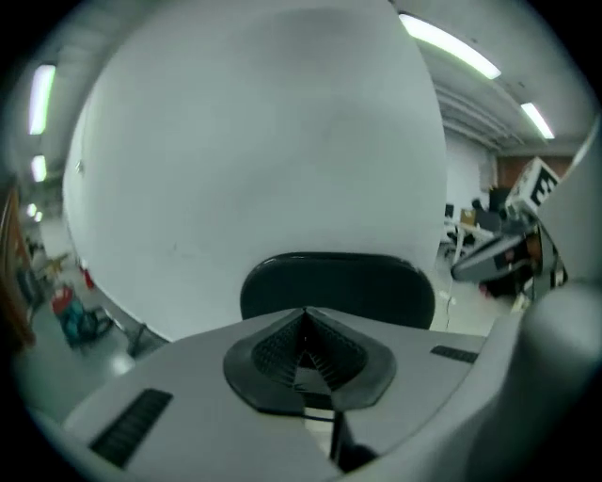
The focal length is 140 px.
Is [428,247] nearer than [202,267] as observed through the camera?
Yes

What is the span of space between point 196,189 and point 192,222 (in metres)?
0.071

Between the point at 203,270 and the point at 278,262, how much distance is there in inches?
7.87

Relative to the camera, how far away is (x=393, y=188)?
0.205 meters

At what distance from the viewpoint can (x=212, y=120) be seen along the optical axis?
0.616 ft

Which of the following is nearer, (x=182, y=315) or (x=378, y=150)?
(x=378, y=150)

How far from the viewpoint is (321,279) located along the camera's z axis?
0.251 meters

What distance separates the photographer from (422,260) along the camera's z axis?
0.779 feet

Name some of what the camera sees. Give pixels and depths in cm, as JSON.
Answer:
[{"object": "backrest", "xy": [338, 287], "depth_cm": 25.1}]

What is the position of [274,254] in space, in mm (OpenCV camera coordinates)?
(-54, 29, 262)

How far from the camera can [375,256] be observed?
0.790ft

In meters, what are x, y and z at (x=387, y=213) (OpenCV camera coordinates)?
(0.143, -0.045, 0.219)

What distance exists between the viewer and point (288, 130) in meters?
0.191

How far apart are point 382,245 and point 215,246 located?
327mm

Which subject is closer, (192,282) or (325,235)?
(325,235)

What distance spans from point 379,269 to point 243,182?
286 millimetres

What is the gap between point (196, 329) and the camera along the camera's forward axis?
39.0 centimetres

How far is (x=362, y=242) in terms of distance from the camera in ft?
0.786
